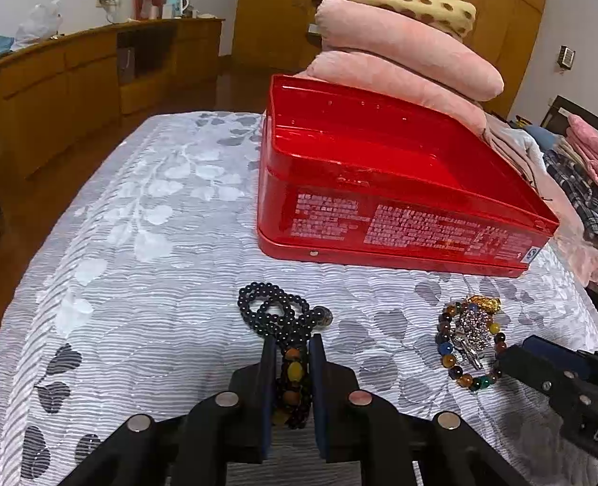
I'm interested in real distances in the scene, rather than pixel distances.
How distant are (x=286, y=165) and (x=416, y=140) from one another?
0.294m

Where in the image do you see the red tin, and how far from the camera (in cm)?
[386,193], 14.6 cm

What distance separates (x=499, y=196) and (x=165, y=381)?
1.096 ft

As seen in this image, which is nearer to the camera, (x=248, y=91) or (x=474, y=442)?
(x=474, y=442)

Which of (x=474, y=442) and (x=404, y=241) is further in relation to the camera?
(x=404, y=241)

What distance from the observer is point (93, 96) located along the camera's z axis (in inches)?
43.76

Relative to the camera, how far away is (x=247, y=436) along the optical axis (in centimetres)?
6.3

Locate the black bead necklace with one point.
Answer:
(280, 313)

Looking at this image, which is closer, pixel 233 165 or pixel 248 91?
pixel 233 165

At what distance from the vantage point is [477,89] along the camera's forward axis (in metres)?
0.723

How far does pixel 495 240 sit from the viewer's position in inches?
6.91

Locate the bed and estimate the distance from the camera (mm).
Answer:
(127, 240), 162 mm

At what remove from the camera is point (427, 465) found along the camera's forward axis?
0.055 meters

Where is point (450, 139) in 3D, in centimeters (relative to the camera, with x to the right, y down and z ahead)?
(20.5, -14.5, 33.9)

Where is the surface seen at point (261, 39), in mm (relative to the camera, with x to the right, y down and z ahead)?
(-465, -2655, 3056)

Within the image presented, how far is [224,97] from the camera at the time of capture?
194.9 centimetres

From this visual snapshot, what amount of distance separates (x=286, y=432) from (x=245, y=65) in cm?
392.5

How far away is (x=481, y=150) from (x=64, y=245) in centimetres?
41.1

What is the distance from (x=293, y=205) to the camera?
0.149m

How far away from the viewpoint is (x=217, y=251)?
0.170m
